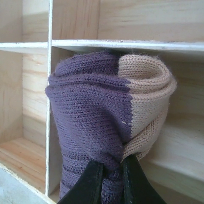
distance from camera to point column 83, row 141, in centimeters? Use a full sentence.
The distance between the lens and point column 83, row 141 is 7.7 cm.
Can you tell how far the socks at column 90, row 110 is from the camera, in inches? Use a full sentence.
Looking through the camera, the socks at column 90, row 110 is about 2.9 in away.
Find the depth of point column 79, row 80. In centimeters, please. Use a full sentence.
Along the camera's viewing axis, point column 79, row 80 is 7.6 cm out.
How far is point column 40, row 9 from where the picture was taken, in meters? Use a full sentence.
From the lens, point column 40, row 9 is about 0.173 m away.
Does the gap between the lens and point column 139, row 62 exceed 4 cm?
Yes
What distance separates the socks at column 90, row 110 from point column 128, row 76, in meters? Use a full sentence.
The distance from the socks at column 90, row 110 to point column 128, row 76 is 0.024 m.
